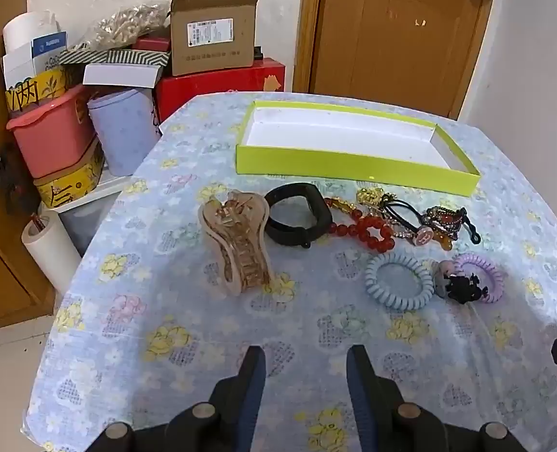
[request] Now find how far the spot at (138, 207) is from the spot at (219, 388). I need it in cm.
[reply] Looks like 23 centimetres.
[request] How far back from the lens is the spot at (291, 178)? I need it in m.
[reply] Roughly 0.31 metres.
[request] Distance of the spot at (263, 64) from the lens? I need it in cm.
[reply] That's 86 centimetres.
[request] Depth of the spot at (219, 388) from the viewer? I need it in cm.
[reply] I'd estimate 8 centimetres.
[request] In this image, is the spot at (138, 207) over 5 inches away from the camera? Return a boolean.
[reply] True
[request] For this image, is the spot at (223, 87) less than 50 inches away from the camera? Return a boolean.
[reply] True
